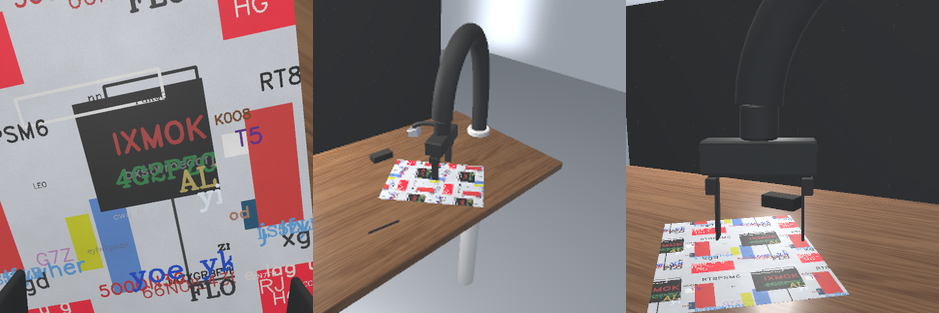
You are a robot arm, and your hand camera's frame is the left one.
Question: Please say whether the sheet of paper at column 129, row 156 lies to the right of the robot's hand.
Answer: Nope.

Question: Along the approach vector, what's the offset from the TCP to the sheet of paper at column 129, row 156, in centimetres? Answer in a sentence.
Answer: Ignoring sideways offset, the sheet of paper at column 129, row 156 is ahead of the fingertips along the approach axis by 2.1 centimetres.

